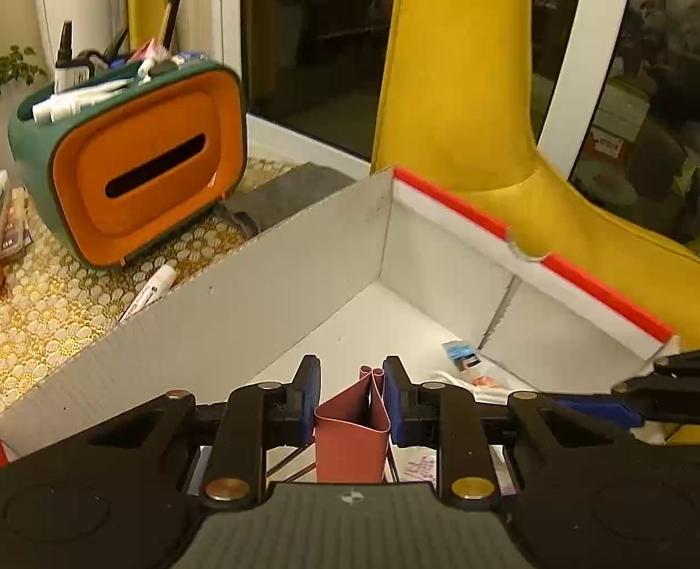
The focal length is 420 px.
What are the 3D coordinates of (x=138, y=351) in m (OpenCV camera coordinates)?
(-0.098, 0.032, 0.177)

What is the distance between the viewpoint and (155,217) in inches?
12.91

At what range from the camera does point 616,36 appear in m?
0.606

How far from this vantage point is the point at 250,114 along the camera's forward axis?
1.382 metres

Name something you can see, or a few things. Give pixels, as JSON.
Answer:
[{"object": "white marker", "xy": [149, 290]}, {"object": "red binder clip", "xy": [353, 430]}]

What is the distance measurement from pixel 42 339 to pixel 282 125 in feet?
4.018

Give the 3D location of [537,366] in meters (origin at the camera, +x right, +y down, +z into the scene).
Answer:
(0.129, 0.058, 0.266)

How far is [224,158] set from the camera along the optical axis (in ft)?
1.192

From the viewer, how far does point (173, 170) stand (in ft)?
1.036

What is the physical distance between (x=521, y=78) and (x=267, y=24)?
1312 millimetres

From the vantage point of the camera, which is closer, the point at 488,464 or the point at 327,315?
the point at 488,464

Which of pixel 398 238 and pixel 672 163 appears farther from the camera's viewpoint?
pixel 672 163

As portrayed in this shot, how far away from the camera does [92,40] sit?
3.409 ft

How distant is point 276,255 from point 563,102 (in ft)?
2.639

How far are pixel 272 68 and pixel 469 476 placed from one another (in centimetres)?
166.7

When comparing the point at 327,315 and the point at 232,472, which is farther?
the point at 327,315

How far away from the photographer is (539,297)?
0.774 feet

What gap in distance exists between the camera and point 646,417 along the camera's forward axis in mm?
137
